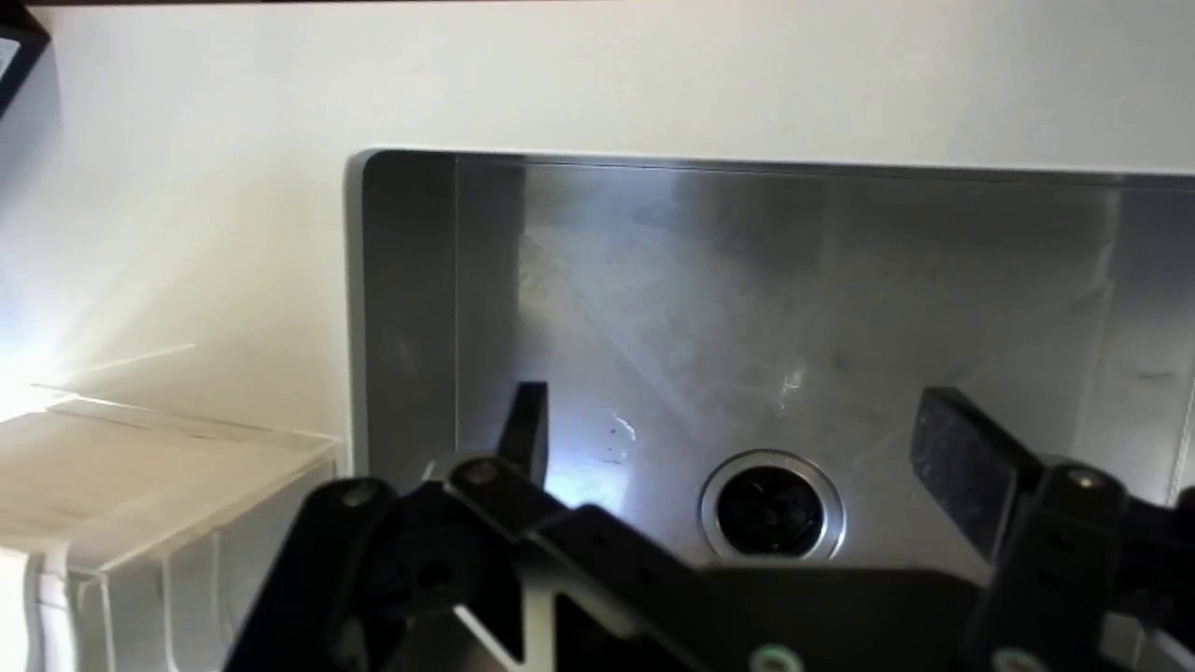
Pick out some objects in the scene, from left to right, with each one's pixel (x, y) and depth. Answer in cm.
black box: [22, 38], 43.0 cm
clear plastic container: [132, 539], 32.1 cm
stainless steel sink: [681, 321], 57.1 cm

